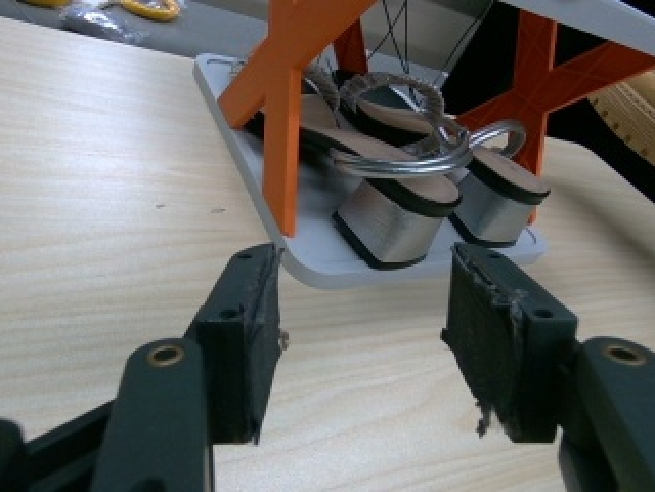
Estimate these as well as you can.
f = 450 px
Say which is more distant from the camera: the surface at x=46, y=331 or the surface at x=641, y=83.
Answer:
surface at x=641, y=83
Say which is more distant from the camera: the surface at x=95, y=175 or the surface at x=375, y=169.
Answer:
surface at x=95, y=175
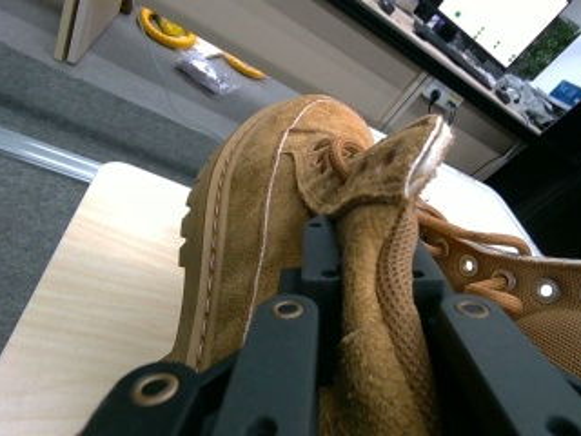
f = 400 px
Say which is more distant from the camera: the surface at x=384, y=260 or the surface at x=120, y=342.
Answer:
surface at x=120, y=342
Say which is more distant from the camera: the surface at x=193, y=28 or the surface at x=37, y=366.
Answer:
surface at x=193, y=28
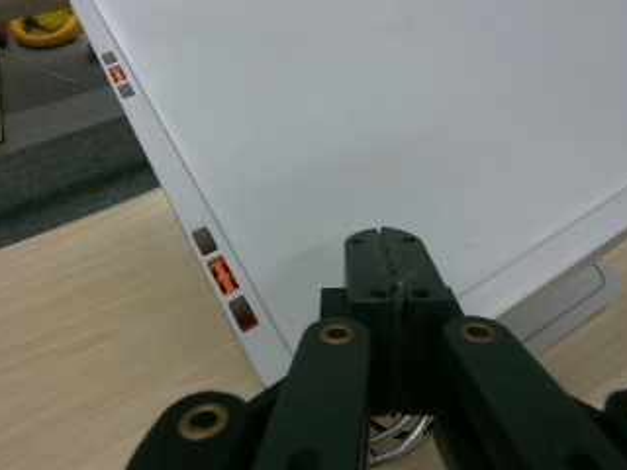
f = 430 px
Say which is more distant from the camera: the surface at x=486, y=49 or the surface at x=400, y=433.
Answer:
surface at x=400, y=433
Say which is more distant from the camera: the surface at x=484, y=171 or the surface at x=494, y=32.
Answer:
surface at x=494, y=32
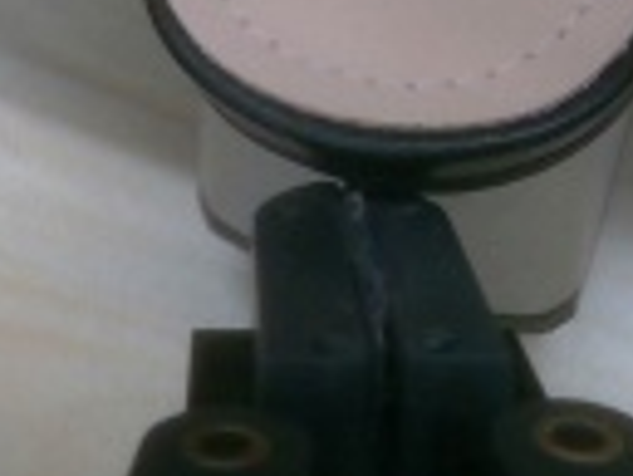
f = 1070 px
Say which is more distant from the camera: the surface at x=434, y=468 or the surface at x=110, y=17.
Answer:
surface at x=110, y=17
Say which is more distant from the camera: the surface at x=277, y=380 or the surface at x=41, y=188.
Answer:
surface at x=41, y=188
